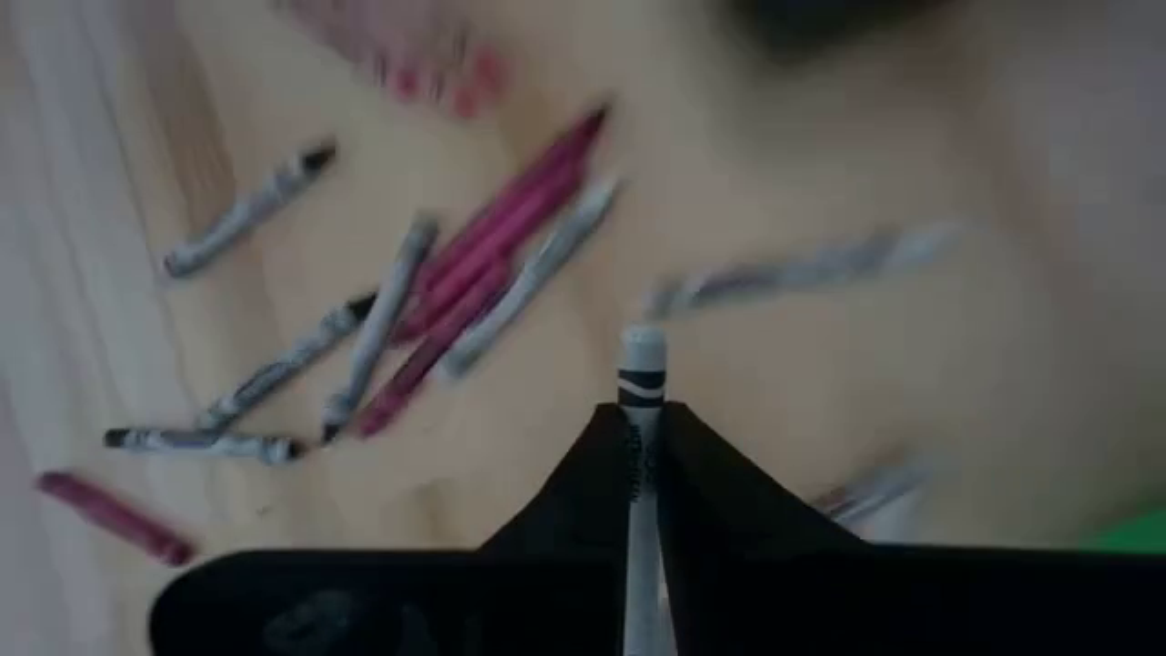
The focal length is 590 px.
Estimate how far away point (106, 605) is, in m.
0.24
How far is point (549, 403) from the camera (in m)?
0.20
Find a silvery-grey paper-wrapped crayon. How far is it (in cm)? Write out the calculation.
Position in the image: (897, 248)
Endpoints: (645, 306), (955, 236)
Size in the image = sqrt((955 - 645)**2 + (306 - 236)**2) = 318 px
Actual size ~ 9.4 cm
Distance = focal length * actual size / size in the image = 590 * 9.4 / 318 = 17.4 cm
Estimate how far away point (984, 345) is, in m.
0.17
